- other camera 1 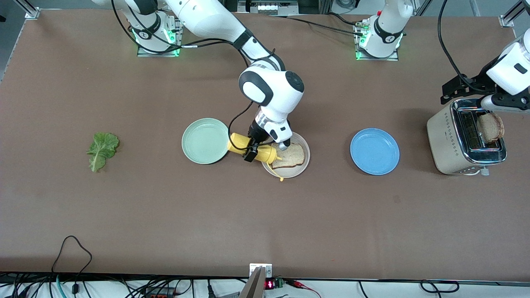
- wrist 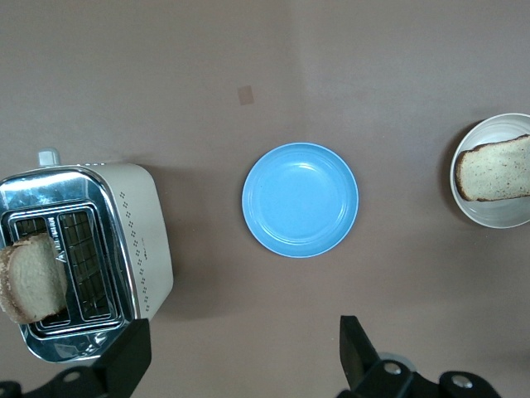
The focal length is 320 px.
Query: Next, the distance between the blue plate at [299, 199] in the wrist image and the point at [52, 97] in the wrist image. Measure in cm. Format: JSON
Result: {"estimate_cm": 45.5}
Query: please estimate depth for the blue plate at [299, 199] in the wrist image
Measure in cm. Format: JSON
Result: {"estimate_cm": 56.2}
